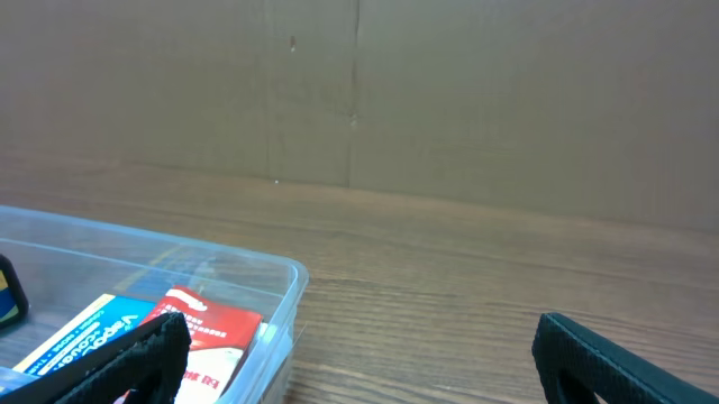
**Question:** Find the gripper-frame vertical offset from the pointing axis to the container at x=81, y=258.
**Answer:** down by 11.0 centimetres

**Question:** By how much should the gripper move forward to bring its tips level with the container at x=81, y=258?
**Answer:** 19.7 centimetres

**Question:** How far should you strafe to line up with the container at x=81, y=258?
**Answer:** left by 24.6 centimetres

